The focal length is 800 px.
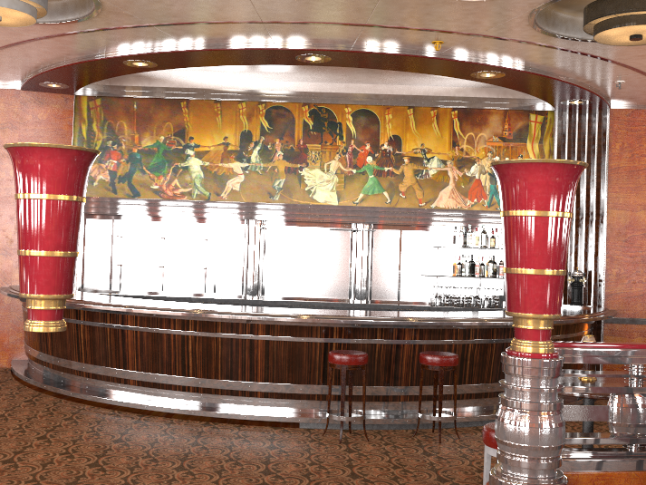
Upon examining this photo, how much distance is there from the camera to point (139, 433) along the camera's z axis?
691cm

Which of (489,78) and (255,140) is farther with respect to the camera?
(255,140)

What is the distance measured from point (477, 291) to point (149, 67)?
489cm

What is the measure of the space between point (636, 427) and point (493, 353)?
441cm

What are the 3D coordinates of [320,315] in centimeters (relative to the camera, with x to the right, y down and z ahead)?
(-3, 67, 735)

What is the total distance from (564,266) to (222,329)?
481 cm

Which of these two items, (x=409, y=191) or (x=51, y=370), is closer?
(x=51, y=370)

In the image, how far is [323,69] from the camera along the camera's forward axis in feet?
31.6

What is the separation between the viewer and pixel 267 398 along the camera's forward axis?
25.0 feet

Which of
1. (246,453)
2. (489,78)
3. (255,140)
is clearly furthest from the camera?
(255,140)

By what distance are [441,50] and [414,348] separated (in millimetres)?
2873

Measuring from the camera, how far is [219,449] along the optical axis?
6.51 m

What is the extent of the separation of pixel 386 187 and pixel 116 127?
362 centimetres

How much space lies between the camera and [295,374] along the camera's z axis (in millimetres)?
7540

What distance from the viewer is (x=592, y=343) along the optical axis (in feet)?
12.0

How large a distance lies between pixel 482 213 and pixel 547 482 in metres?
7.51

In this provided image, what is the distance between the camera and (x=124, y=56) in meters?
8.12

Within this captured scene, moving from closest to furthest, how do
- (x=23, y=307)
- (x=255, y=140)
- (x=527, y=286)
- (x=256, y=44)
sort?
(x=527, y=286) < (x=256, y=44) < (x=23, y=307) < (x=255, y=140)

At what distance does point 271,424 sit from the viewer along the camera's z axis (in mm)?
7720

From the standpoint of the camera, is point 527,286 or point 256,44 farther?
point 256,44

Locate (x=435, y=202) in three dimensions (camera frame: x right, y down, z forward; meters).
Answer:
(1.46, -0.52, 10.49)

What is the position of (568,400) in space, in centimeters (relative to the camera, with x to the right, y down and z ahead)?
(268, 172, 889)

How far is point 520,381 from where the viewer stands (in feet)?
10.5
